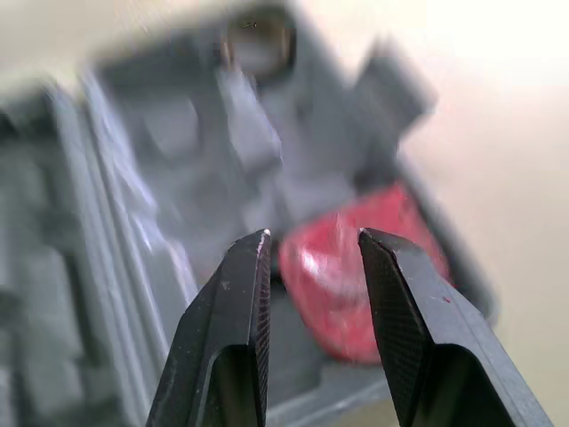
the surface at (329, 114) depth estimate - 17.5cm
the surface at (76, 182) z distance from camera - 16.0cm
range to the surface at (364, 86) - 16.1cm
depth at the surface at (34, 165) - 18.6cm
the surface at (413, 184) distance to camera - 15.5cm
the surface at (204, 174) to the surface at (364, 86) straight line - 8.8cm
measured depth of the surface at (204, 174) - 17.7cm
